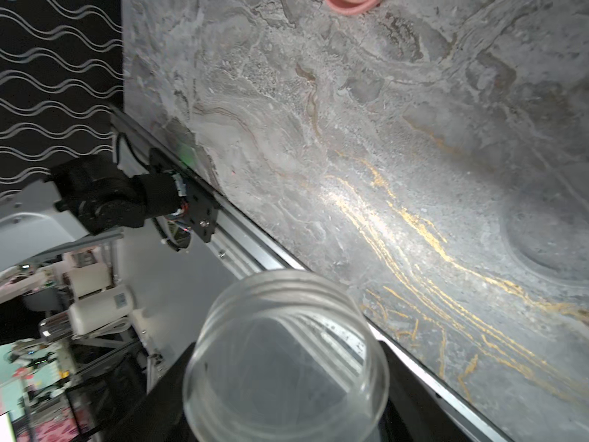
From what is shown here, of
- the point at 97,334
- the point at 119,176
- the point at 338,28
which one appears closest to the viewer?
the point at 338,28

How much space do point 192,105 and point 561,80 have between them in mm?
370

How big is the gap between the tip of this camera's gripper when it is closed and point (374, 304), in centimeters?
16.1

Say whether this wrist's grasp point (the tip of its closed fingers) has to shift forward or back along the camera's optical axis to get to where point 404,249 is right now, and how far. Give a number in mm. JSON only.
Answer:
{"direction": "forward", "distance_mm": 110}

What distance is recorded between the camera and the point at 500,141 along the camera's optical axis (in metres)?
0.156

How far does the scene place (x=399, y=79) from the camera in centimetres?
18.3

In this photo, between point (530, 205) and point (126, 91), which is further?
point (126, 91)

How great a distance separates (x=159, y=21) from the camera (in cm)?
35.5

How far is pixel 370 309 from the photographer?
239mm

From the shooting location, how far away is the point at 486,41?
150 millimetres

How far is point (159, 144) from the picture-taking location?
428 millimetres

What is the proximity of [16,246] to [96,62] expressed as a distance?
408 millimetres

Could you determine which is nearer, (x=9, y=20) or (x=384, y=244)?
(x=384, y=244)

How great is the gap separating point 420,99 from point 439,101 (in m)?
0.012

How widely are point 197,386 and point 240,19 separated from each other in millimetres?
315

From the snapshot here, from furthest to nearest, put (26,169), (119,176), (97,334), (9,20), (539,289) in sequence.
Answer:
(97,334)
(26,169)
(9,20)
(119,176)
(539,289)

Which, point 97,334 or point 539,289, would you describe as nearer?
point 539,289

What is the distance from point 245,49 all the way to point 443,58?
0.649ft

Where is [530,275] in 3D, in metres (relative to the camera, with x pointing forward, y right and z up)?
(0.162, 0.150, -0.032)

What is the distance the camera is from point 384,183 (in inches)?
8.09

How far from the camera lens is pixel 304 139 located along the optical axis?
24.4 centimetres

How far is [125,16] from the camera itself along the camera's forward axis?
41.6 cm

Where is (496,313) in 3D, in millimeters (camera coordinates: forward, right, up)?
(177, 141, -60)

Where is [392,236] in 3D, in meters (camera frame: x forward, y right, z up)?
(0.210, 0.083, -0.012)

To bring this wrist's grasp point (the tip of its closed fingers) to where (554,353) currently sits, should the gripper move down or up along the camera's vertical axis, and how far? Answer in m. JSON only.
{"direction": "down", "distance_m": 0.029}

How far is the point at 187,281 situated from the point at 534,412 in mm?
467

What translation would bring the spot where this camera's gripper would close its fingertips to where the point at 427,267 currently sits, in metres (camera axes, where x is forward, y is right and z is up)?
(0.103, 0.107, 0.014)
